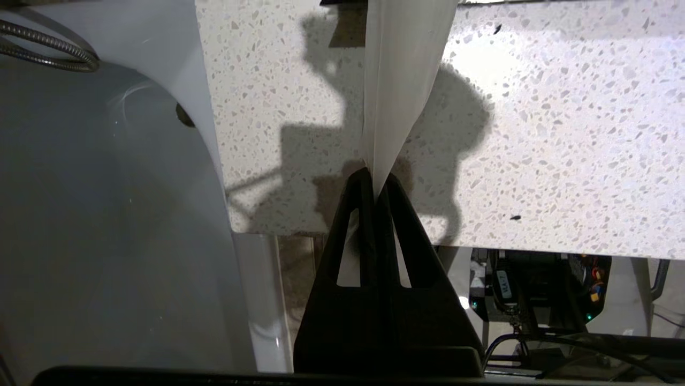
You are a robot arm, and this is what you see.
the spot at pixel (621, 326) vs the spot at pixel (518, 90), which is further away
the spot at pixel (621, 326)
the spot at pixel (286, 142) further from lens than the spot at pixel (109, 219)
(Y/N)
N
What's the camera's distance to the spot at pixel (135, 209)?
1.078 m
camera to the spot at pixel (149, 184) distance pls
1.054 m
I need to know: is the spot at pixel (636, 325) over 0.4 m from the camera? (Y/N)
Y
